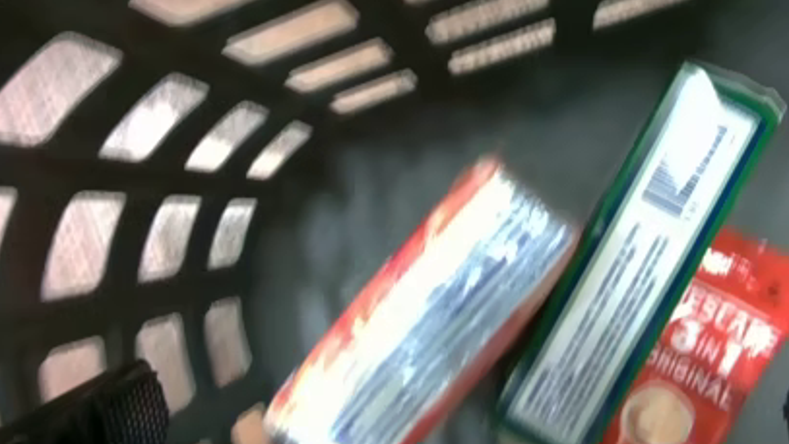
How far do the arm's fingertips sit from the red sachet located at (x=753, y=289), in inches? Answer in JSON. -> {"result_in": 3.7}
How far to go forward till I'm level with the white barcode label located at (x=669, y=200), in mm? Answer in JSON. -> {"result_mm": 49}
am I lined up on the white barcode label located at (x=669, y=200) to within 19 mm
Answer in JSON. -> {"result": false}
